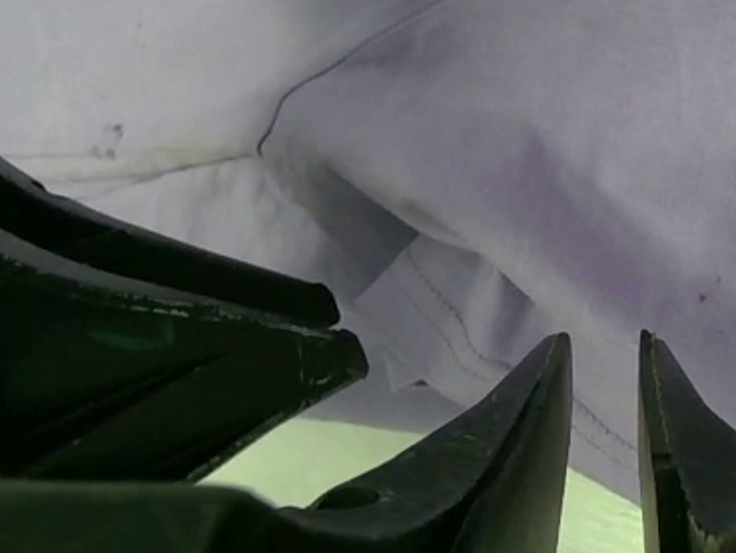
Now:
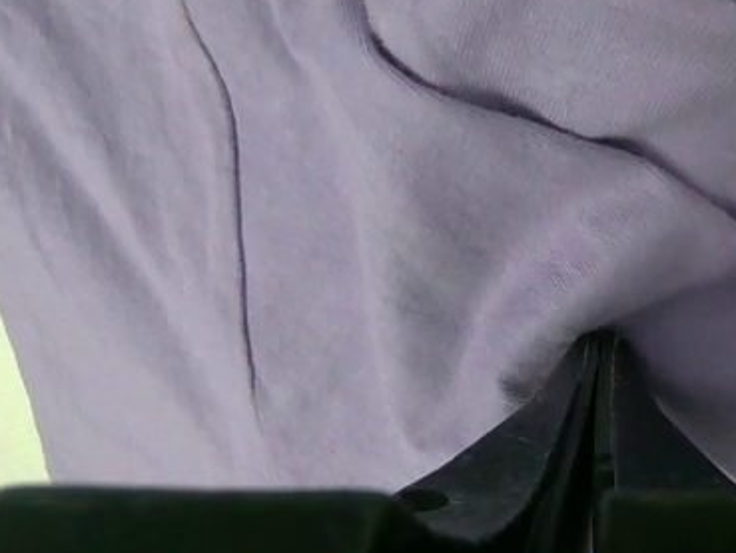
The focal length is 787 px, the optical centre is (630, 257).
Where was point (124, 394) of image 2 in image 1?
out of view
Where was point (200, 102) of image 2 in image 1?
out of view
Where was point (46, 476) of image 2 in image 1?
out of view
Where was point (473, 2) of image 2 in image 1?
out of view
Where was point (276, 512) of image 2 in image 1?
on the gripper
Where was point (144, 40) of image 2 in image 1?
out of view
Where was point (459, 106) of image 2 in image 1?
out of view
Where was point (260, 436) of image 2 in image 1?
out of view
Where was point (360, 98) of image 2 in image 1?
out of view
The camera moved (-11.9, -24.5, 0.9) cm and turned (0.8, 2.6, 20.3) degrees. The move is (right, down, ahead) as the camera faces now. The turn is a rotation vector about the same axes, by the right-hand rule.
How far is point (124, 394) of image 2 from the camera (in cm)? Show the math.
Same point in image 1: out of view, so can't triangulate
Estimated depth ≈ 22.3 cm
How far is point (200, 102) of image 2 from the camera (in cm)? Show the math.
Same point in image 1: out of view, so can't triangulate
Estimated depth ≈ 18.1 cm
